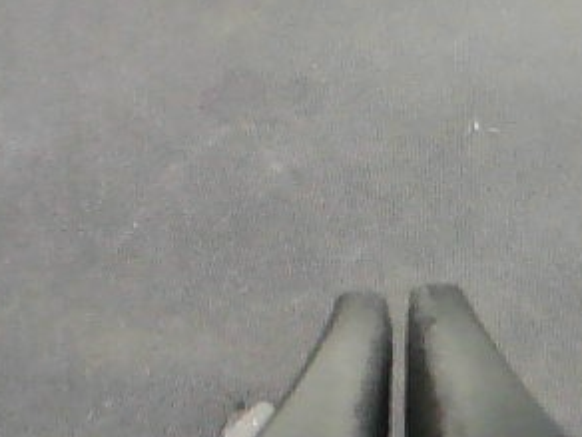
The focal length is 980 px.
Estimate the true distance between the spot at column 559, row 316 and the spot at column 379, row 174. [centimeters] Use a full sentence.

The estimated distance from the spot at column 379, row 174 to the spot at column 559, row 316 is 11.9 cm.

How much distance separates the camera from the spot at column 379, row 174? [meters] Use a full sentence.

From the lens, the spot at column 379, row 174 is about 0.522 m away.

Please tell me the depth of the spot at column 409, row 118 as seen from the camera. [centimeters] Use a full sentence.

The distance between the lens and the spot at column 409, row 118 is 54.9 cm.

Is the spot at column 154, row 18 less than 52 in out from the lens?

yes

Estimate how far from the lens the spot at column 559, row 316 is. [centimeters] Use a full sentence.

The camera sees the spot at column 559, row 316 at a depth of 47.7 cm.

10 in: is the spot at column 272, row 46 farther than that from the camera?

yes

